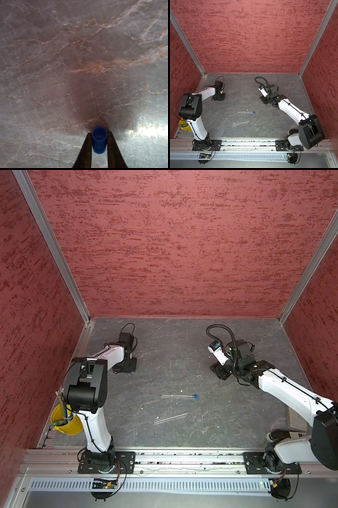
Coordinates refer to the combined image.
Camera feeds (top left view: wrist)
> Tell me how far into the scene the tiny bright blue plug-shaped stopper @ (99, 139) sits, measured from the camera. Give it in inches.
3 inches.
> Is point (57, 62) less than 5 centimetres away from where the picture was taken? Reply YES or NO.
NO
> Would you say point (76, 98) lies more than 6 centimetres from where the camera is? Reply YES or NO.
YES
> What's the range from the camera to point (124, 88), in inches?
I'd say 3 inches.
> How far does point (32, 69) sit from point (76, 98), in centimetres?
5 centimetres or so.
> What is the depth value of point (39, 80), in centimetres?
11 centimetres from the camera.
